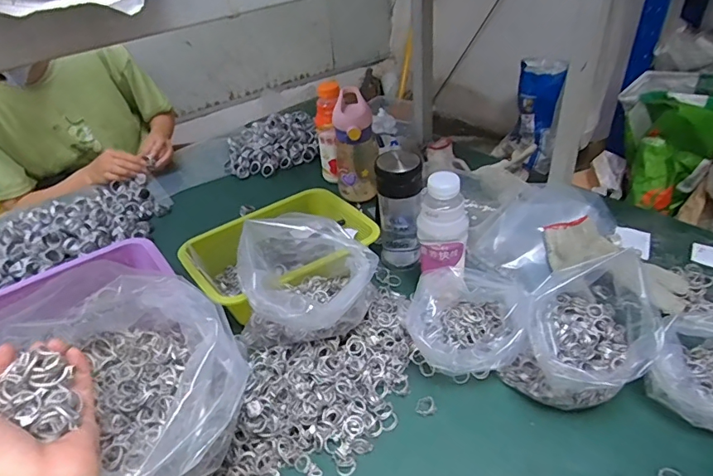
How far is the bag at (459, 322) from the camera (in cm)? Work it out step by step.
Opposite edges: (404, 322), (528, 322)
Real span ≈ 15.6 cm
Apparent span = 528 - 404 = 124 px
Focal length ≈ 470 px
Depth = focal length * real span / apparent span = 470 * 15.6 / 124 = 59.1 cm
